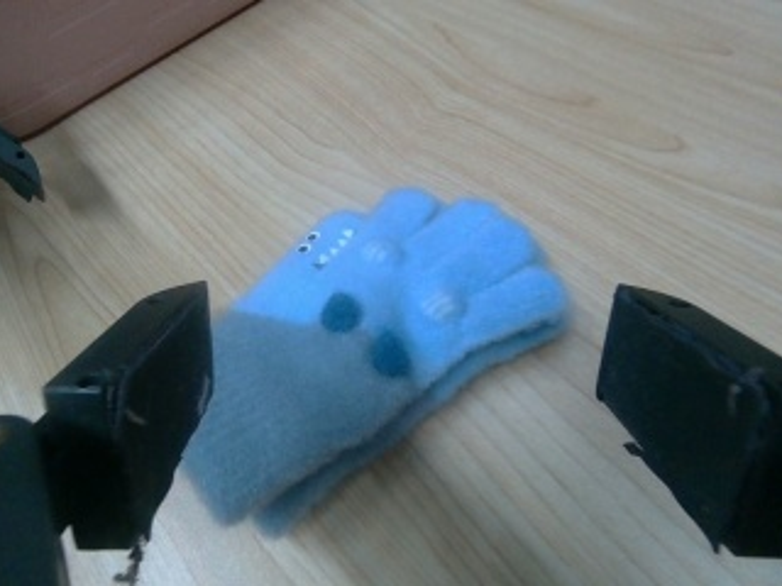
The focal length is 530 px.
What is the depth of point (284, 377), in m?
0.162
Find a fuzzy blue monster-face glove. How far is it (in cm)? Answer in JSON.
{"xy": [409, 299], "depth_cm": 17.5}
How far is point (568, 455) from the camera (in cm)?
15.5
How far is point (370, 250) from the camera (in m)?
0.189
